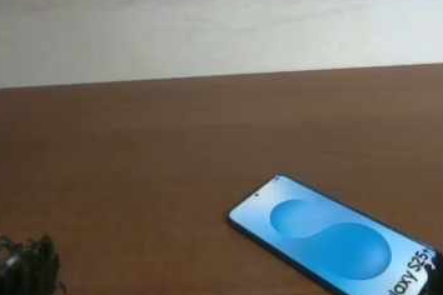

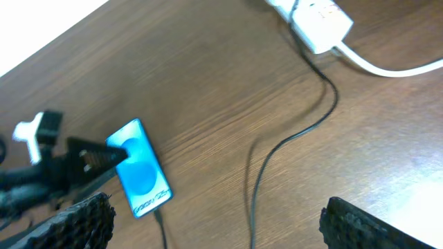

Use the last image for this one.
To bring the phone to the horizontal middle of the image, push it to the right.
